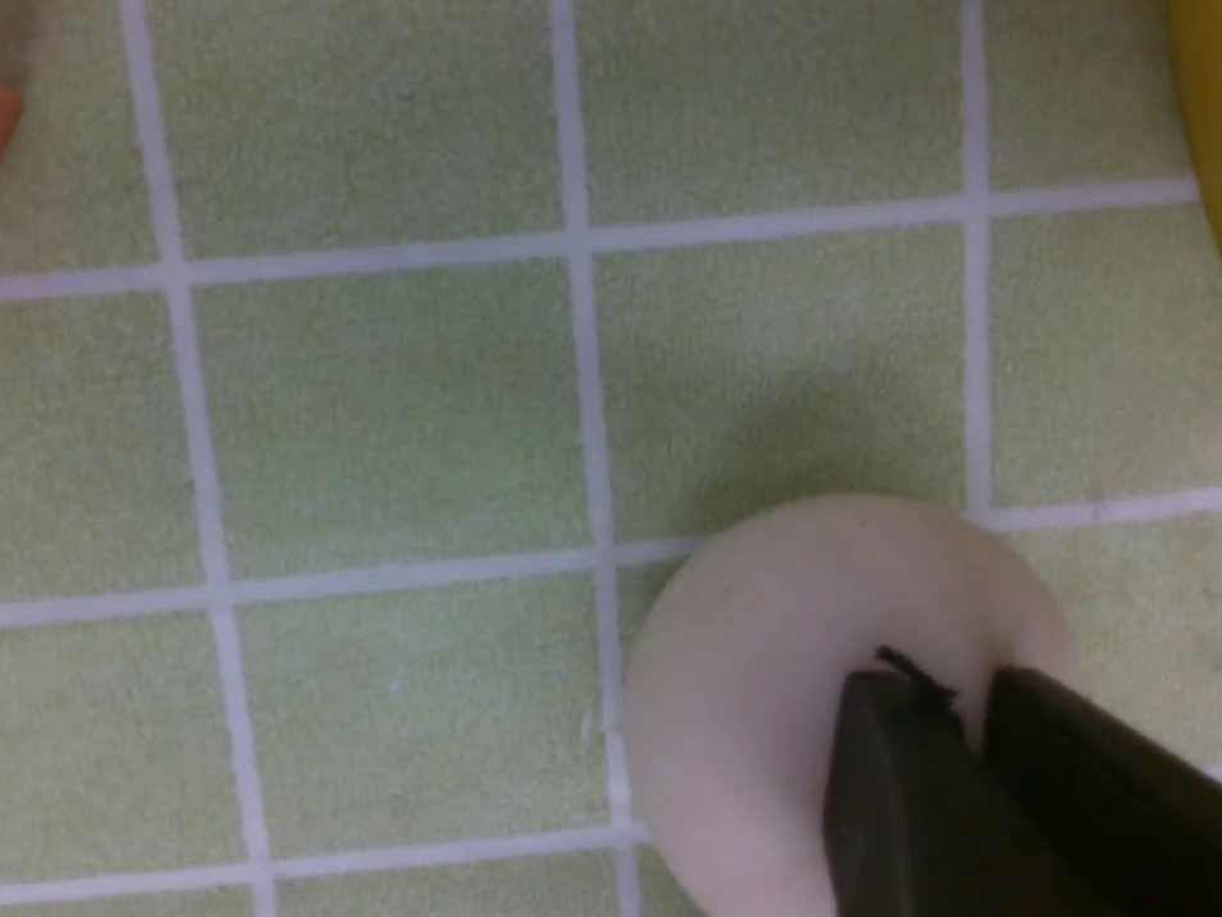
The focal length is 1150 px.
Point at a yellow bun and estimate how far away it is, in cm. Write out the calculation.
Pixel: (849, 575)
Endpoints: (654, 841), (977, 529)
Span in the image = sqrt((977 - 654)**2 + (841 - 529)**2) = 449 px
Actual span ~ 4.7 cm
Distance = focal length * actual span / span in the image = 1150 * 4.7 / 449 = 12.0 cm
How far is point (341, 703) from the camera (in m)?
0.148
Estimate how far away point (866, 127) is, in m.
0.139
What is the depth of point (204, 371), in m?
0.140
